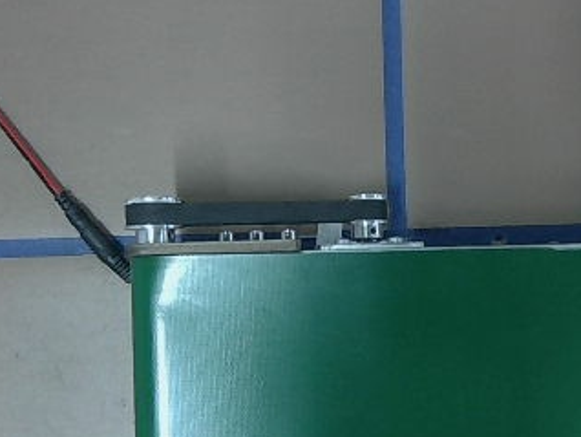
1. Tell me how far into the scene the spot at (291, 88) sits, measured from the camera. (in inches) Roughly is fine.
18 in.
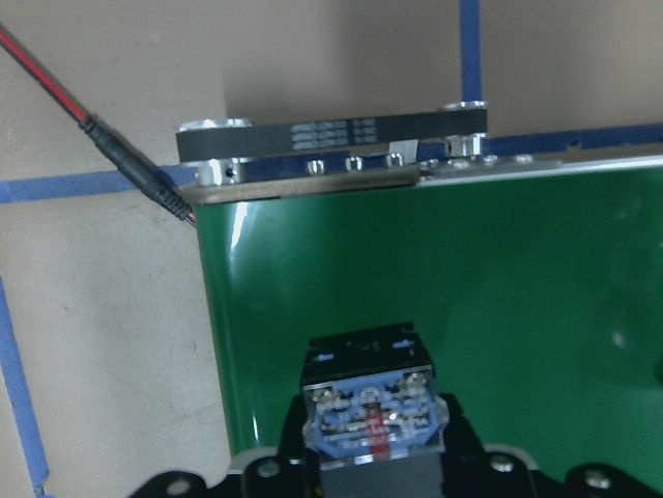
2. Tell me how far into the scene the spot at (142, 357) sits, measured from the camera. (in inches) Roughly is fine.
10 in.
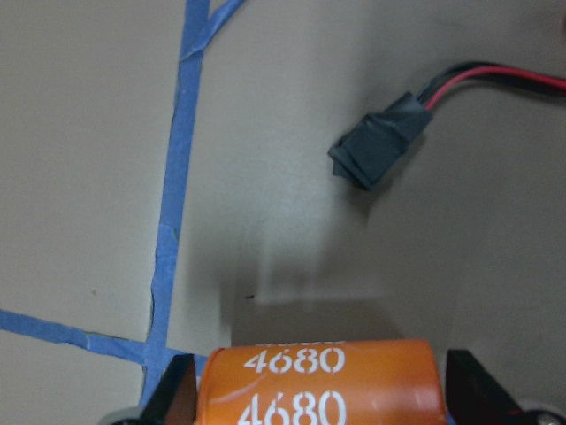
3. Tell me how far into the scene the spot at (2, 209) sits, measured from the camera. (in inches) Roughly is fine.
7 in.
